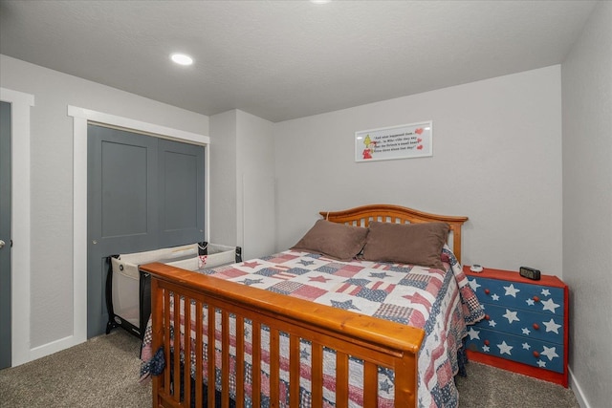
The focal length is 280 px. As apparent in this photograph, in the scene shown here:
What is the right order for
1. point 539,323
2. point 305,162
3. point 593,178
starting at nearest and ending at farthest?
point 593,178, point 539,323, point 305,162

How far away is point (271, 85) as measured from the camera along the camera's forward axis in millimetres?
2562

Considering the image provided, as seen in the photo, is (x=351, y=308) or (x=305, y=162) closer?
(x=351, y=308)

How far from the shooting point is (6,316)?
2.04 meters

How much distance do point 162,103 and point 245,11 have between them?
188cm

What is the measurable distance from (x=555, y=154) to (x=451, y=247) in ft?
3.50

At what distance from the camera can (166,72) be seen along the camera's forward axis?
90.0 inches

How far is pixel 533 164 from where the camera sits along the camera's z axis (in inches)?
88.8

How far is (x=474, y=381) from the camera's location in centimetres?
193

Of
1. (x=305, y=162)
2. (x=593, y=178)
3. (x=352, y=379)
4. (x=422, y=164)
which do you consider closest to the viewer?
(x=352, y=379)

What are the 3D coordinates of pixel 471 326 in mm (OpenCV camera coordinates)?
(1296, 956, 2182)

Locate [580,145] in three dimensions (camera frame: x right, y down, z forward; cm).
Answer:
(174, -37, 177)

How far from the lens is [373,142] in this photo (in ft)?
9.88

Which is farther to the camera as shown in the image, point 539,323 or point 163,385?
point 539,323

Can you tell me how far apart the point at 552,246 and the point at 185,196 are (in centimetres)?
352

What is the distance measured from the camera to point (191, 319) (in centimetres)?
146

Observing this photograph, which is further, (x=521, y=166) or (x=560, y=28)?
(x=521, y=166)

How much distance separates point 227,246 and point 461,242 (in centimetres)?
244

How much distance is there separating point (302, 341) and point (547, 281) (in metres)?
2.00

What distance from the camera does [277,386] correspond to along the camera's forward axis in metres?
1.10

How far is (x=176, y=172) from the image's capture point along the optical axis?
10.3 ft

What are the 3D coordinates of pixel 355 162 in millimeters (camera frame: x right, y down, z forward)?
(552, -461, 3131)

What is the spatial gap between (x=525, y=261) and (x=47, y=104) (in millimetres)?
4060
